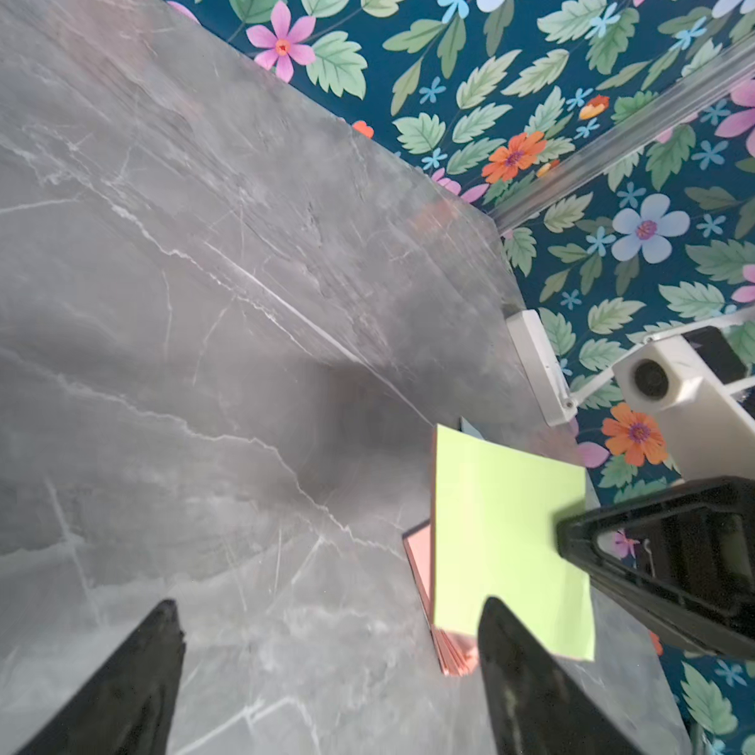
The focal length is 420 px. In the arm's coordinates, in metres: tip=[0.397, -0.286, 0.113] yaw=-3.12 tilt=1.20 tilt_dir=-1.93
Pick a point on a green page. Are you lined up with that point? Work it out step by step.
Green page: pixel (503, 491)
Spot straight below the gripper: (158, 640)
Error right in the picture ≈ 0.095 m
Error up in the picture ≈ 0.050 m
Picture right, in the arm's axes = (cos(yaw), sin(yaw)) = (cos(-3.12), sin(-3.12)) = (-1.000, -0.022)
Picture up, in the arm's axes = (-sin(yaw), cos(yaw)) = (0.022, -1.000)
Move = error right × picture right + error up × picture up = 0.095 × (-1.000, -0.022) + 0.050 × (0.022, -1.000) = (-0.094, -0.052) m
Target = tip + move = (0.397, -0.286) + (-0.094, -0.052) = (0.303, -0.338) m
Length of the move = √((-0.094)² + (-0.052)²) = 0.107 m
Lined up (within 0.02 m)? 0.107 ≥ 0.02, so no
